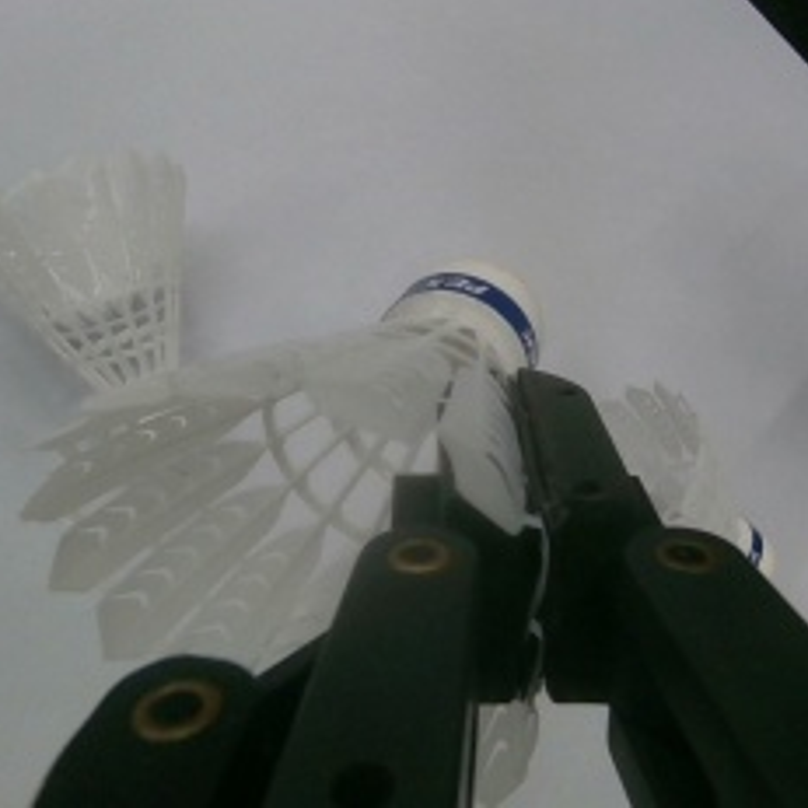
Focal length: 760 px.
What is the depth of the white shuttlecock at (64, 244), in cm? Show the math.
True size ~ 4.8 cm
Opposite edges: (64, 166), (64, 358)
Apparent size = 358 - 166 = 192 px
Depth = focal length * true size / apparent size = 760 * 4.8 / 192 = 19.0 cm
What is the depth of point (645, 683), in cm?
6.9
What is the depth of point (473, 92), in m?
0.327
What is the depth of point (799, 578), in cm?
28.7
